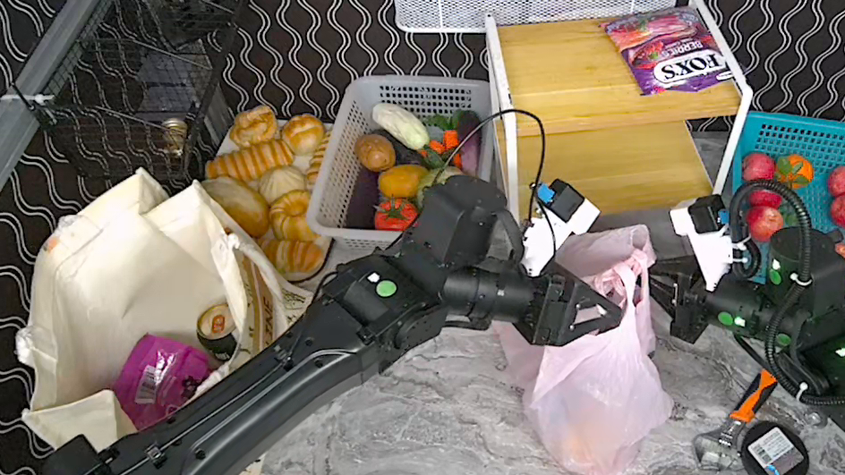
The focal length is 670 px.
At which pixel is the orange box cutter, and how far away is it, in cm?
(748, 405), 90.1 cm
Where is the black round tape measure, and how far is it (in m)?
(775, 457), 0.847 m
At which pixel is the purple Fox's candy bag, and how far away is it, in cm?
(668, 52), 81.8 cm
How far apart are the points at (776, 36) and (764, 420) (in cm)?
61.6
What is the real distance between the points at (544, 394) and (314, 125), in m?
0.680
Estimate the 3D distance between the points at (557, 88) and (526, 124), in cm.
8.0
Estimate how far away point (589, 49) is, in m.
0.861
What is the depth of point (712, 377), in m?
0.941
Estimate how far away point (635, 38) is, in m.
0.838
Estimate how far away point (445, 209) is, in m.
0.543
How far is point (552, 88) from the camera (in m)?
0.818
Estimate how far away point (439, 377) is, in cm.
93.9
